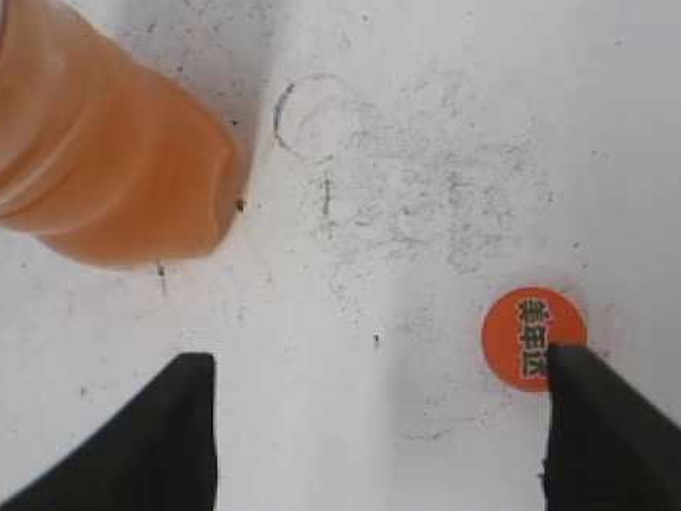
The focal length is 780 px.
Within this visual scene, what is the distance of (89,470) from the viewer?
0.087 meters

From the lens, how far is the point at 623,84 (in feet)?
0.746

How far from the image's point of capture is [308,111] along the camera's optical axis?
252 mm

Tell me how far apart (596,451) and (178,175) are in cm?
15.0

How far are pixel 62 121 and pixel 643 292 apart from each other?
15.7cm

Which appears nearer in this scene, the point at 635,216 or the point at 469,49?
the point at 635,216

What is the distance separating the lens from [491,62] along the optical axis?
23.9 cm

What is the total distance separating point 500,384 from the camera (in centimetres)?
22.3

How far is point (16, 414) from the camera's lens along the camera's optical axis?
0.259m

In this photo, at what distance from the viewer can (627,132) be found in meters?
0.225

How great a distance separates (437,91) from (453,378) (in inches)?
3.50

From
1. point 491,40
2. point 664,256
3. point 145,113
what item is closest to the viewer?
point 145,113

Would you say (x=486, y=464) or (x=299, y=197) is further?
(x=299, y=197)

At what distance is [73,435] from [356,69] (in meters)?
0.147

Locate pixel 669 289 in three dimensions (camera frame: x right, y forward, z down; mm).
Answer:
(93, 215, 10)

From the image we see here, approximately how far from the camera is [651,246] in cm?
21.8

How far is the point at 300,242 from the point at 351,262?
0.018 m

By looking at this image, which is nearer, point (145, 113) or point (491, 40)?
point (145, 113)

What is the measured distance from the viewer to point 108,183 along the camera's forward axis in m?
0.190

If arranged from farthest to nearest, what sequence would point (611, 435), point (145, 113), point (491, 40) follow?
point (491, 40) → point (145, 113) → point (611, 435)

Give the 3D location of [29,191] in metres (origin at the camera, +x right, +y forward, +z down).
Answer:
(-0.067, 0.174, -0.014)

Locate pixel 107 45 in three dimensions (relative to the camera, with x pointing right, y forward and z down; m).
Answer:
(-0.055, 0.190, -0.050)

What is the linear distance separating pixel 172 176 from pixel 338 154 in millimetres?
58
